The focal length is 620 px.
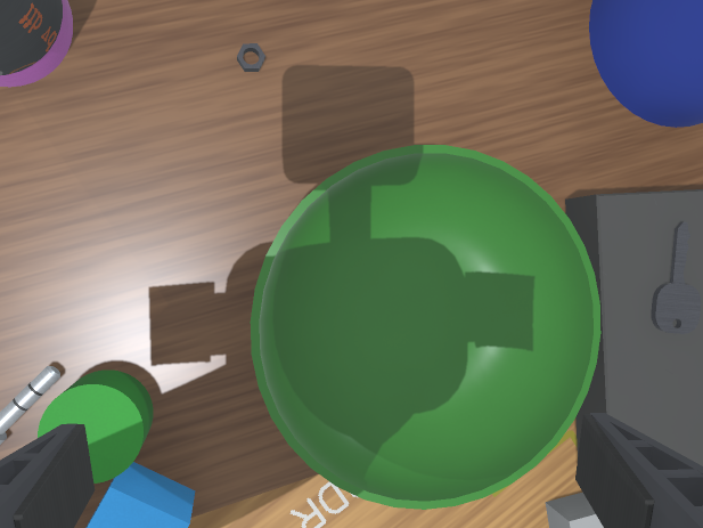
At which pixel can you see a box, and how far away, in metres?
(632,348), 0.252 metres

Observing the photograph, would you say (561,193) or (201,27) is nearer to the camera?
(201,27)

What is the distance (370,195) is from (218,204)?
61mm

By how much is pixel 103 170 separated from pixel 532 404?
7.58 inches

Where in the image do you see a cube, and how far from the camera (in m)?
(142, 506), 0.213 m

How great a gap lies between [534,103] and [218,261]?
151mm

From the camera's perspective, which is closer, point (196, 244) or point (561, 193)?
point (196, 244)

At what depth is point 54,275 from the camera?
235mm

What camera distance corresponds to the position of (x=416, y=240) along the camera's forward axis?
25.7 centimetres

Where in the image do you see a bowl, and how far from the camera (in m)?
(425, 326), 0.258 m

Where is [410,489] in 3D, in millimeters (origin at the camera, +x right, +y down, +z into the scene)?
(22, 85, 232)

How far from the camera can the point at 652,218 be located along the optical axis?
25.3cm

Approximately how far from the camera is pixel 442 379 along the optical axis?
260mm

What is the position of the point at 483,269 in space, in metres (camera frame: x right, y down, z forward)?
(0.056, 0.002, 0.262)

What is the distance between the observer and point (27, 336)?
23.3 cm

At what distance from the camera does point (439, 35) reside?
0.26 metres

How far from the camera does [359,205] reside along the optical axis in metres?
0.24

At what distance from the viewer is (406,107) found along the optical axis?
0.26 metres

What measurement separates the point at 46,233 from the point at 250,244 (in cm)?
7.6

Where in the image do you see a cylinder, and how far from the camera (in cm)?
(105, 417), 21.4 cm

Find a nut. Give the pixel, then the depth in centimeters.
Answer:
(253, 49), 24.4 centimeters
